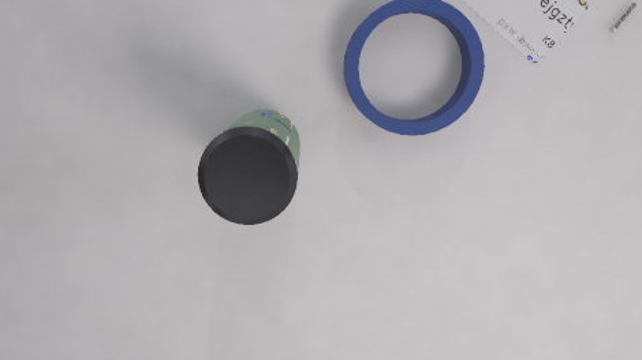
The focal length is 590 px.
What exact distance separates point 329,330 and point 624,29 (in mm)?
307

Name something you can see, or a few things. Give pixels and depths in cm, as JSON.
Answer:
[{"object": "bolt", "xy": [620, 21], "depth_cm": 42.3}, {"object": "can", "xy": [252, 168], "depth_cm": 30.4}]

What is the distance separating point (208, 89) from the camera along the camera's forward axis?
1.403 feet

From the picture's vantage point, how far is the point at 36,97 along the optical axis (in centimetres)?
42.5

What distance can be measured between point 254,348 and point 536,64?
300mm

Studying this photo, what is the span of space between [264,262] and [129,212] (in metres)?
0.111

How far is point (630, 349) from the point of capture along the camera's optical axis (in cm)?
47.5

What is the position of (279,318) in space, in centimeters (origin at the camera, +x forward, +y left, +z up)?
(46.3, 3.3, -10.8)

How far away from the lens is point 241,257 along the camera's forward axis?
45.3 cm

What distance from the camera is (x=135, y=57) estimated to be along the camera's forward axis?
1.384ft

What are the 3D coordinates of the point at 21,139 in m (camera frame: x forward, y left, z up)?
(0.431, 0.227, 0.030)

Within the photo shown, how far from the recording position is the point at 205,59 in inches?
16.68

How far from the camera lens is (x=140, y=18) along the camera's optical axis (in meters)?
0.417

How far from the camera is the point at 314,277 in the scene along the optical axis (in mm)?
457
